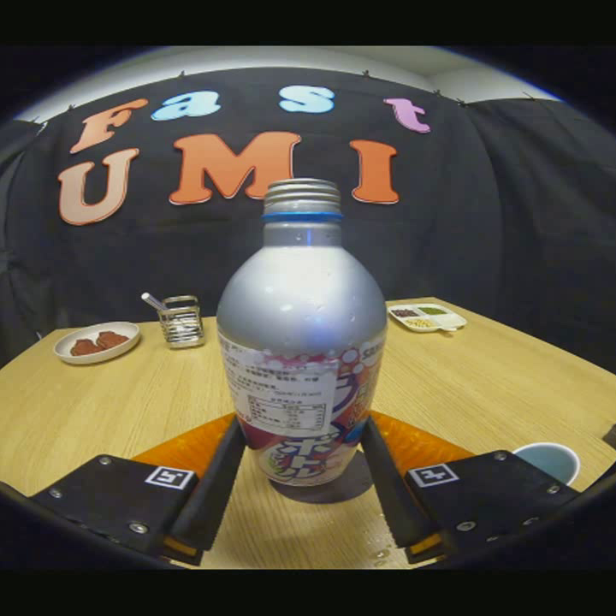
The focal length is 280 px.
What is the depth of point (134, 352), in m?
0.474
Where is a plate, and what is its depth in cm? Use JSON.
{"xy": [125, 328], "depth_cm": 56.1}
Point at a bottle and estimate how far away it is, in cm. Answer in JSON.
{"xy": [304, 302], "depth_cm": 8.4}
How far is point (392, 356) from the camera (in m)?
0.430
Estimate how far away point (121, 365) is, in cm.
42.3
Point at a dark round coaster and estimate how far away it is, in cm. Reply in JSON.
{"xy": [330, 494], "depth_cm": 18.2}
